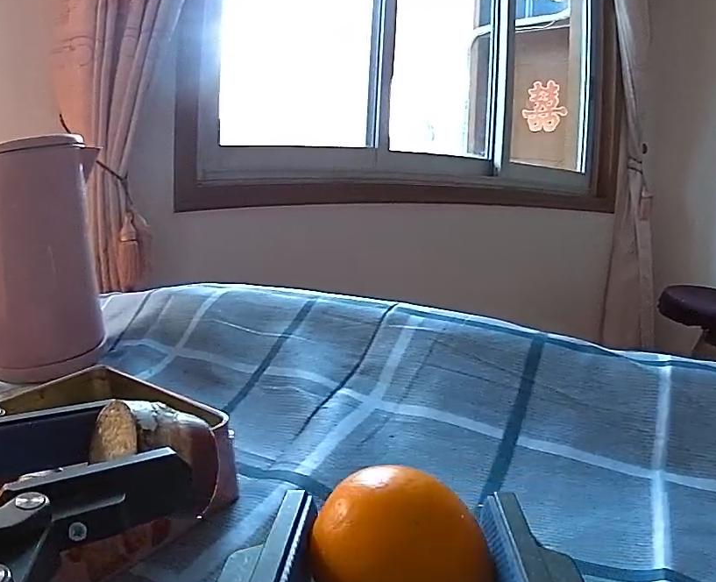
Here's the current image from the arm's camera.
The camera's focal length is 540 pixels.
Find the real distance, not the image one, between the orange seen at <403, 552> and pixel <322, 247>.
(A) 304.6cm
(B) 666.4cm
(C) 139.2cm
(C)
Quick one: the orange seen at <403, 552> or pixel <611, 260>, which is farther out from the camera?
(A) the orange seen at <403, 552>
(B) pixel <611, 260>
(B)
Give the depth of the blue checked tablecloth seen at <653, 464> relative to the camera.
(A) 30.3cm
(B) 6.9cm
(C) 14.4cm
(A)
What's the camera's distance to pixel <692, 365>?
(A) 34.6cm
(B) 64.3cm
(A)
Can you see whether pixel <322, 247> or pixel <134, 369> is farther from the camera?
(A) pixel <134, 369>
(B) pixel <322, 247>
(B)
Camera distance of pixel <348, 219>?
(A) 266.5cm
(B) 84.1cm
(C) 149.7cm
(C)
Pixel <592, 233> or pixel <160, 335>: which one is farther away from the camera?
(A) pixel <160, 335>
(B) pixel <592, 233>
(B)
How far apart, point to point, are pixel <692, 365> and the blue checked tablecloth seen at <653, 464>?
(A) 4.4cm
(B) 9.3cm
(B)
